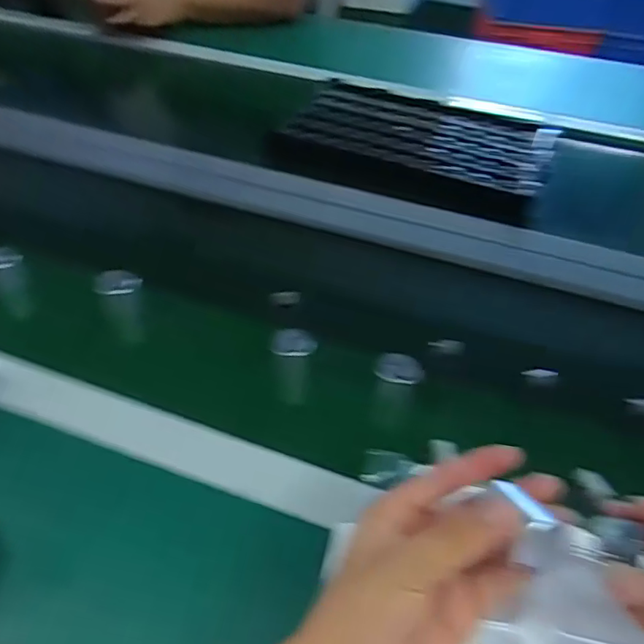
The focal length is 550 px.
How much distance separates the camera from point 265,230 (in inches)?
26.39

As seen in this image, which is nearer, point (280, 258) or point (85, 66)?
point (280, 258)

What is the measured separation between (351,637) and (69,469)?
0.27m

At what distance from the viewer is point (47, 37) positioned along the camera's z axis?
4.176ft

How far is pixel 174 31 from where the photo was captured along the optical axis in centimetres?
110.4

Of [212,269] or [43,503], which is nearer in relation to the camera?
[43,503]

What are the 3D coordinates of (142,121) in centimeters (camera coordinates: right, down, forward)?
(-45.6, -50.9, 140.7)

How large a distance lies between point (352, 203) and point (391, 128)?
0.567 ft

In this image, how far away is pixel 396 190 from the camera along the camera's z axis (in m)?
0.73

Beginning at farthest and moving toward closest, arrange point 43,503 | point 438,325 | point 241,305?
point 438,325 > point 241,305 > point 43,503

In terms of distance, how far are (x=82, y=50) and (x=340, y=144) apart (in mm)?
847

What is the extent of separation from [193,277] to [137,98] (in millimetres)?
920

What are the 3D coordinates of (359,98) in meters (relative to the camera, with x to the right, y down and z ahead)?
(0.057, -0.339, 0.843)

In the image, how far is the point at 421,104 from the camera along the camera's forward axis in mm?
833

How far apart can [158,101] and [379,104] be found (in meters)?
0.78

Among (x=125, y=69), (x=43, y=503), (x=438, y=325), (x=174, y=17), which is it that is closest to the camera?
(x=43, y=503)

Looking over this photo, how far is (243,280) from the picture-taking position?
0.66 m

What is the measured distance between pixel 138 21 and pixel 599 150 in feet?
2.62

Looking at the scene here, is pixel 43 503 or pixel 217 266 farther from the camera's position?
pixel 217 266

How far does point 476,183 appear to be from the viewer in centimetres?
70.2

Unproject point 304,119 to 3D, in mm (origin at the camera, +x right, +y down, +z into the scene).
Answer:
(-25, -286, 783)

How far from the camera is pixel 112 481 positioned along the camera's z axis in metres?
0.44

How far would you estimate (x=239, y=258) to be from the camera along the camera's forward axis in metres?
0.66
